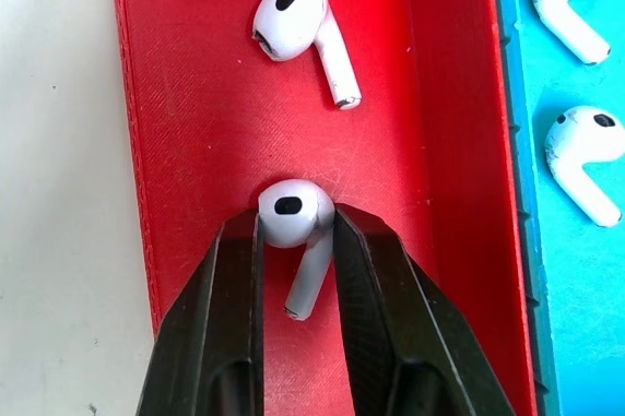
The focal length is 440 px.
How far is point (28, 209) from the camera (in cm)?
10.8
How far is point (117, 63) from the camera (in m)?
0.11
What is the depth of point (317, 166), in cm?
11.1
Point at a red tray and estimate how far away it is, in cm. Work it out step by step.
Location: (227, 121)
Endpoints: (138, 183), (508, 147)
Apparent span = √((508 - 138)² + (183 - 147)²) = 372 px
Physical span ≈ 8.3 cm
Distance from the camera = focal length · physical span / apparent span = 440 · 8.3 / 372 = 9.8 cm
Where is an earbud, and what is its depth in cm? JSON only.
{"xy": [295, 210], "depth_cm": 10.0}
